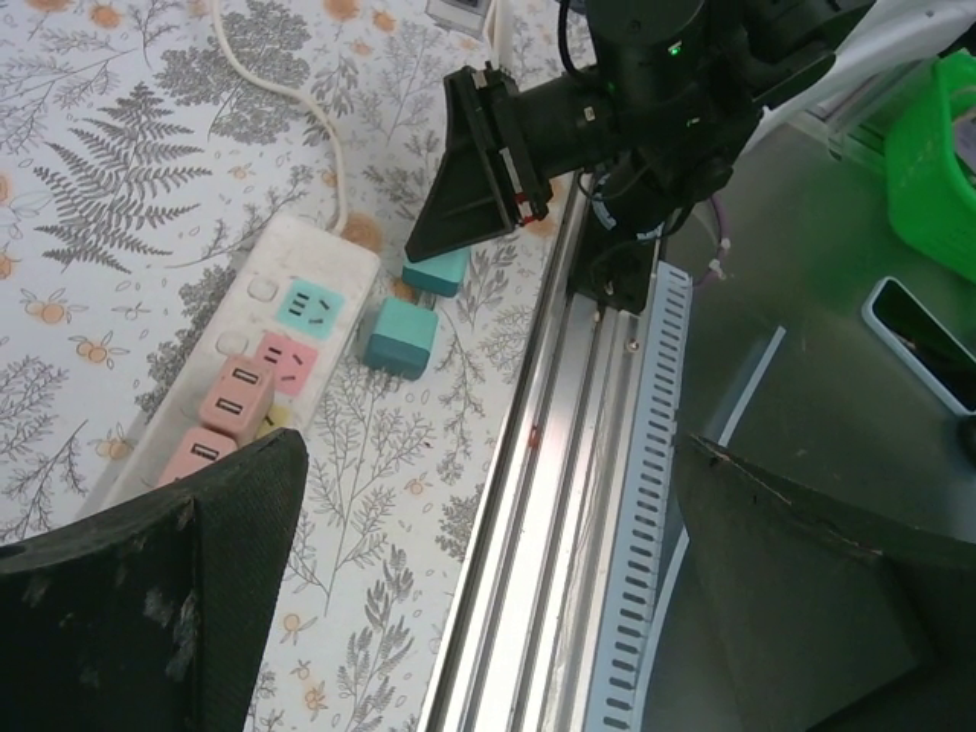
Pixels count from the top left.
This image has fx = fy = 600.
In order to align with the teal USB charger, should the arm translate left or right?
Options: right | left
left
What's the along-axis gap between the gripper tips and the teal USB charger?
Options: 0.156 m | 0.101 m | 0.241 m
0.241 m
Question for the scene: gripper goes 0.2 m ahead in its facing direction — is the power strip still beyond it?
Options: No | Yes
No
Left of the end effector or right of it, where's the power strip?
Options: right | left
left
